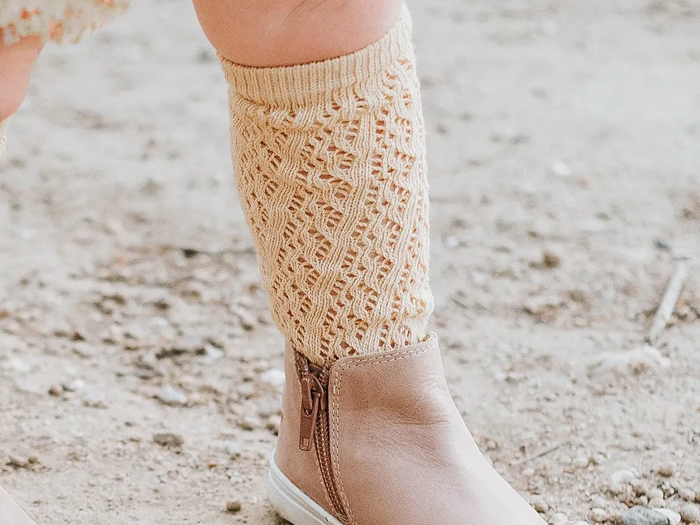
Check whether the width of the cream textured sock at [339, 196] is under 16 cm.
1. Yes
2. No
1
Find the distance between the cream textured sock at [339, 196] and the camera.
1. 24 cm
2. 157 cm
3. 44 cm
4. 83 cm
4
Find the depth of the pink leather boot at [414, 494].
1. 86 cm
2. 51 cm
1
